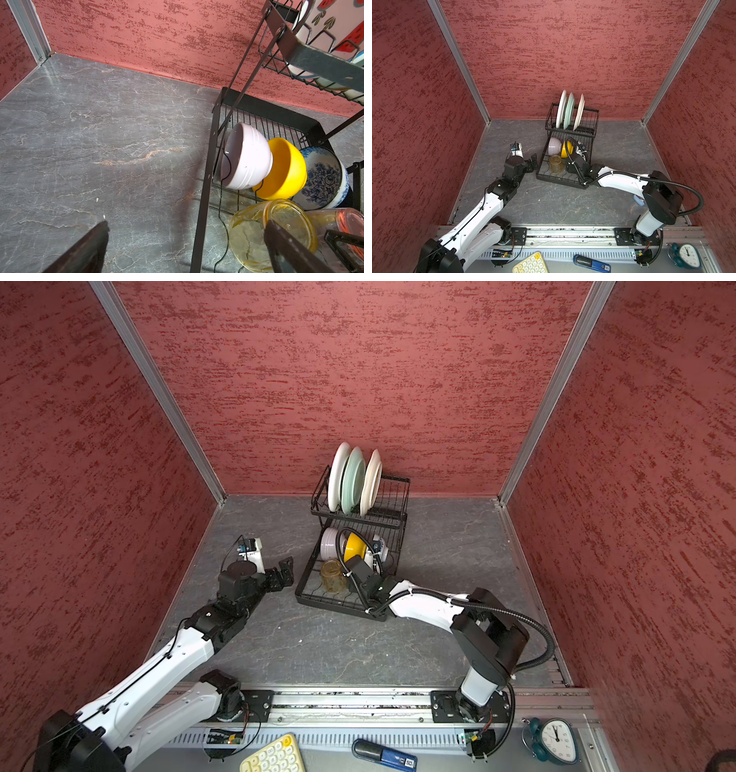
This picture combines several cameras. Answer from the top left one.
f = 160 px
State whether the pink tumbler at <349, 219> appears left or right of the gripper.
Right
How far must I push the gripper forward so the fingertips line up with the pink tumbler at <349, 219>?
7.7 centimetres
